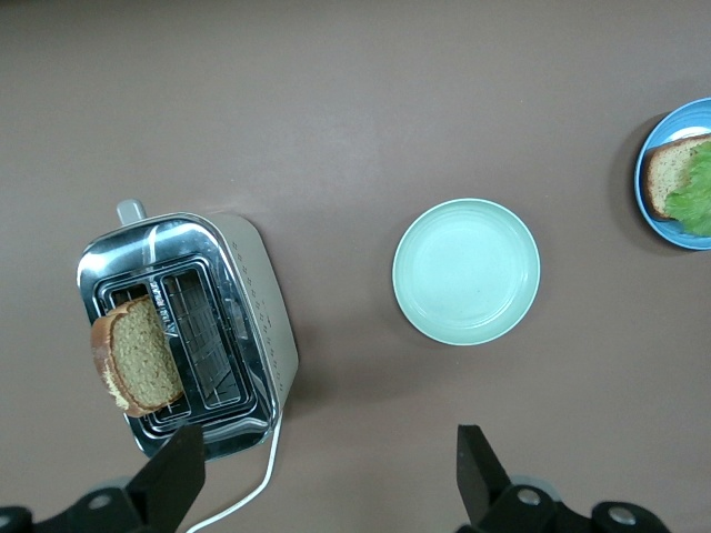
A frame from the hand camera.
1. Which sideways error, left or right from the camera's view, does the toaster have when the gripper is the reference?
left
2. Does the toaster lie within pixel columns width / 2 to width?
no
